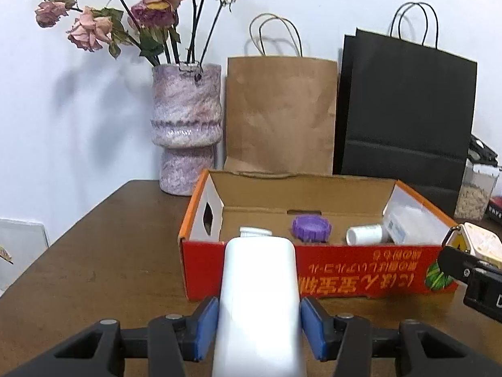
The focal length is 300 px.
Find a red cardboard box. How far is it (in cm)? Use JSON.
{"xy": [225, 201], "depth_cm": 48.9}
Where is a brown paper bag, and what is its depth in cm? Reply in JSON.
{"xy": [281, 100], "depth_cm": 51.2}
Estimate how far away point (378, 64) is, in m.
0.432
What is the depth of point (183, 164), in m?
0.524
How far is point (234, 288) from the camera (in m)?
0.147
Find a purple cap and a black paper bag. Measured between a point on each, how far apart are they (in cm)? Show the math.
Purple cap: pixel (308, 228), depth ≈ 41.0 cm
Black paper bag: pixel (411, 92), depth ≈ 44.3 cm
Gap across the image ≈ 31.0 cm
Depth gap = 44.3 − 41.0 = 3.3 cm
Total distance = √(gap across the image² + depth gap²) = √(31.0² + 3.3²) = 31.2 cm
